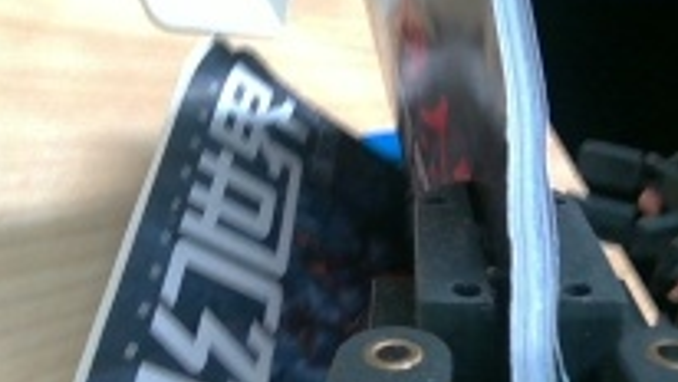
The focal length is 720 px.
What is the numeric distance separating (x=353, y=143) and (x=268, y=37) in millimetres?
116

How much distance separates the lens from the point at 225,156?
0.865ft

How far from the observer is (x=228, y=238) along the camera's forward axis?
24.7cm

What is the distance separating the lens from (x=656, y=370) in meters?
0.07

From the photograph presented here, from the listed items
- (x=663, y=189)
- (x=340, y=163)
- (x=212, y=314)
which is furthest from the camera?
(x=663, y=189)

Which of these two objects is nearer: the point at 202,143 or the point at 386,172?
the point at 202,143

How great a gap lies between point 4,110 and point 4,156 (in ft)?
0.07

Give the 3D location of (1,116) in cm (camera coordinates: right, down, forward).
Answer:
(-12.2, -2.7, 27.5)

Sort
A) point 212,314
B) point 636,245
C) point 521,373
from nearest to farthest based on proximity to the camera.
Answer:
point 521,373, point 212,314, point 636,245

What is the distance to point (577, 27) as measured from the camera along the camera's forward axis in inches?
48.68

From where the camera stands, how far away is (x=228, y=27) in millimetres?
386

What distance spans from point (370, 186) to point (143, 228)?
0.372 ft

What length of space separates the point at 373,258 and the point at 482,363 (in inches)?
8.23

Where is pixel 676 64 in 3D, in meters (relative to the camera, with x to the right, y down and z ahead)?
(0.562, -0.211, 1.136)

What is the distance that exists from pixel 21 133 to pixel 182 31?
0.11 meters

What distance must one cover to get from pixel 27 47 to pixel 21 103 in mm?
28

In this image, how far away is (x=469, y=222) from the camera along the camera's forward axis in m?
0.10

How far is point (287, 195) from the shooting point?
10.83 inches

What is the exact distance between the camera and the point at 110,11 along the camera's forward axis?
33.8cm

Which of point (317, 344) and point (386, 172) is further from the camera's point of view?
point (386, 172)

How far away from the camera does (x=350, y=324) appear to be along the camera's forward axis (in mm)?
261

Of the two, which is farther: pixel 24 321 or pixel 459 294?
pixel 24 321

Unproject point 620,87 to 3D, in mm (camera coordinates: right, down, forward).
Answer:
(490, -180, 1198)
